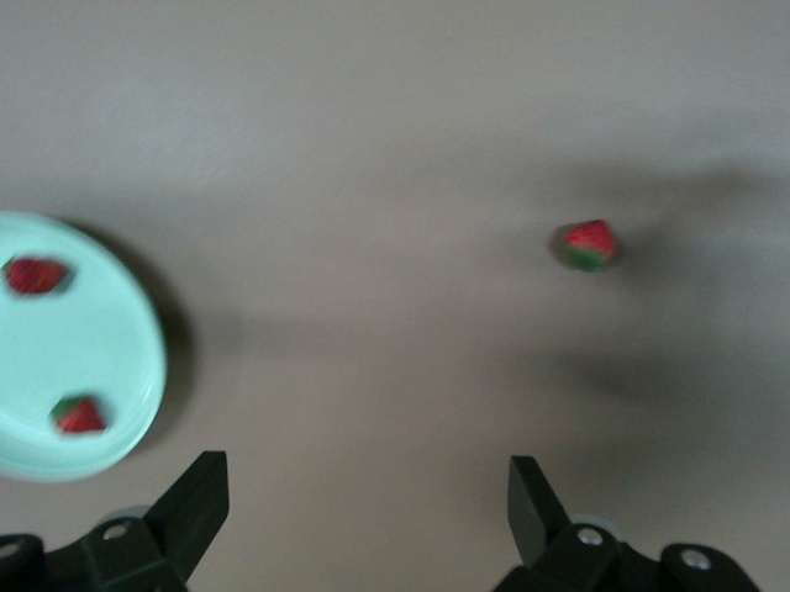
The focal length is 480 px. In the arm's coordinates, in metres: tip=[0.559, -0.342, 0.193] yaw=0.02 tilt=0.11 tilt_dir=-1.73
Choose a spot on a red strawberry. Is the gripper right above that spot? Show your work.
Red strawberry: pixel (29, 274)
Spot straight below the gripper: (389, 334)
Error right in the image: about -0.247 m
Error up in the image: about 0.053 m
Image right, in the arm's axes = (cos(yaw), sin(yaw)) = (cos(0.02), sin(0.02)) = (1.000, 0.020)
Image up, in the arm's axes = (-sin(yaw), cos(yaw)) = (-0.020, 1.000)
Move = error right * image right + error up * image up = -0.247 * (1.000, 0.020) + 0.053 * (-0.020, 1.000) = (-0.248, 0.048) m
Target = tip + move = (0.559, -0.342) + (-0.248, 0.048) = (0.311, -0.294) m
Length of the move = sqrt((-0.248)^2 + 0.048^2) = 0.253 m
Lined up (within 0.02 m)? 0.253 >= 0.02, so no
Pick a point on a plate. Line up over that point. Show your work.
Plate: pixel (89, 338)
Spot straight below the gripper: (389, 334)
Error right in the image: about -0.228 m
Error up in the image: about 0.001 m
Image right, in the arm's axes = (cos(yaw), sin(yaw)) = (cos(0.02), sin(0.02)) = (1.000, 0.020)
Image up, in the arm's axes = (-sin(yaw), cos(yaw)) = (-0.020, 1.000)
Move = error right * image right + error up * image up = -0.228 * (1.000, 0.020) + 0.001 * (-0.020, 1.000) = (-0.228, -0.004) m
Target = tip + move = (0.559, -0.342) + (-0.228, -0.004) = (0.331, -0.346) m
Length of the move = sqrt((-0.228)^2 + (-0.004)^2) = 0.228 m
Lined up before the move (within 0.02 m)? 0.228 >= 0.02, so no
